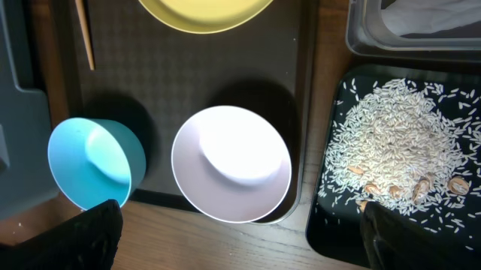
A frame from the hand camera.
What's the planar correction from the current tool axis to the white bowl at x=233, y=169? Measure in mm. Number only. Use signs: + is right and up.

(-7, -82)

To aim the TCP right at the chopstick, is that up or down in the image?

up

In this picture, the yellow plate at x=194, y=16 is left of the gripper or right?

left

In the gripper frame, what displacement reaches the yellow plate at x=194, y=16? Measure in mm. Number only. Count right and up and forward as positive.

(-47, 78, 209)

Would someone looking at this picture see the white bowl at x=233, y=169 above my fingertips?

yes

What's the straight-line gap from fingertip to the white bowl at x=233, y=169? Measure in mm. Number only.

185

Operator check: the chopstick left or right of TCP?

left

